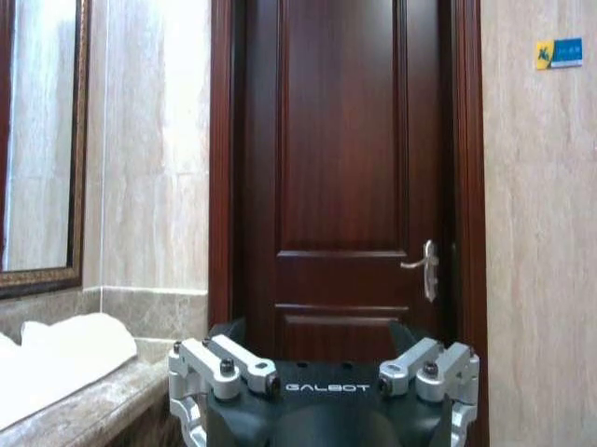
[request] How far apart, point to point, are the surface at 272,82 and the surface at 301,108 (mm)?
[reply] 126 mm
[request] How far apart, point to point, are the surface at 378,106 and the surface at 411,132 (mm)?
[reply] 129 mm
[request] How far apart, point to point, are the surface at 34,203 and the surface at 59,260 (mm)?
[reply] 178 mm
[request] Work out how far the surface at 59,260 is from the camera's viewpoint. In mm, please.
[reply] 1018 mm
